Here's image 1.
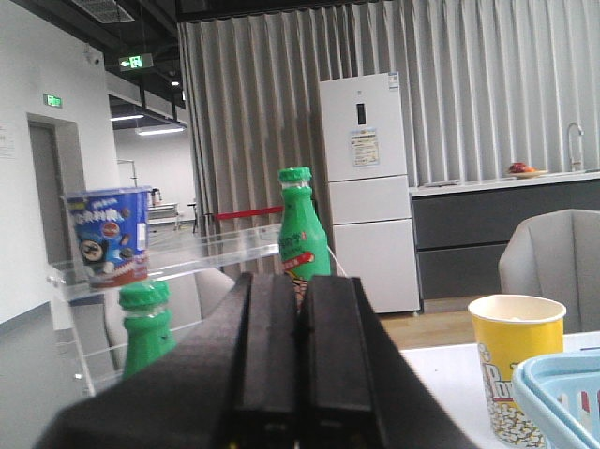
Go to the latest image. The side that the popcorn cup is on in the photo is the left.
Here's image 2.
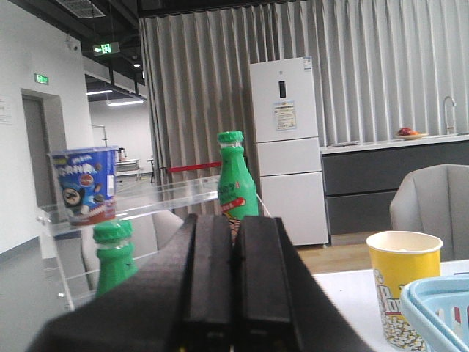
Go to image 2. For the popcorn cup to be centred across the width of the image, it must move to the right.
